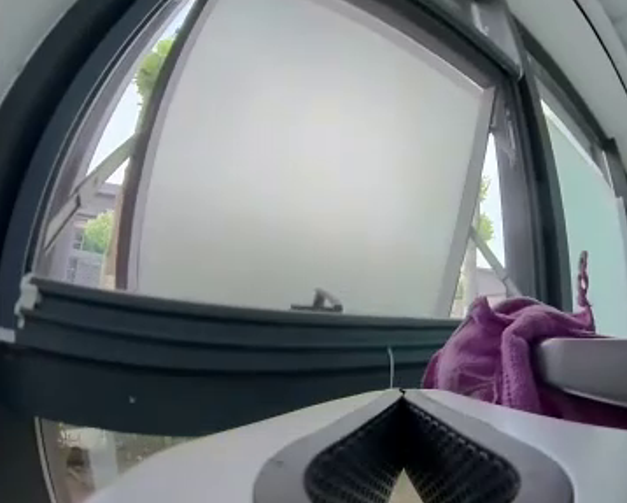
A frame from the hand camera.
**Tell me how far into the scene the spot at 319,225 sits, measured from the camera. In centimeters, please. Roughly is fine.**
55

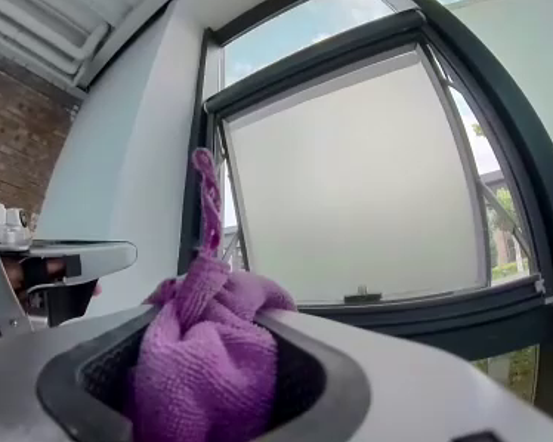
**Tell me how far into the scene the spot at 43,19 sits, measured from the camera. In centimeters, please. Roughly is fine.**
60

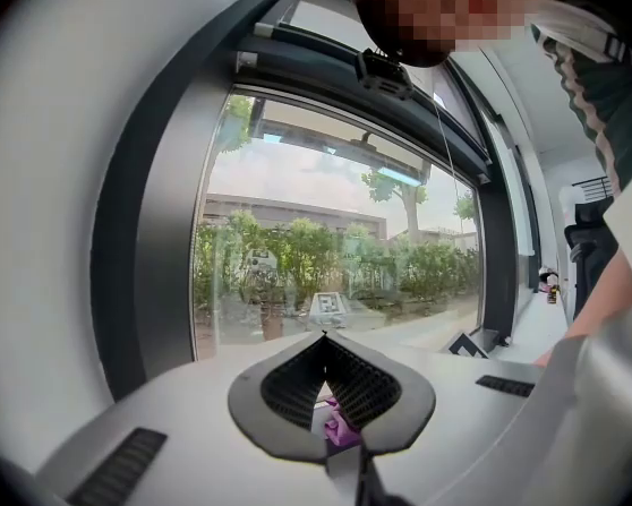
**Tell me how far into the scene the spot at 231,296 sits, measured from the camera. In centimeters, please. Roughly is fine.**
24

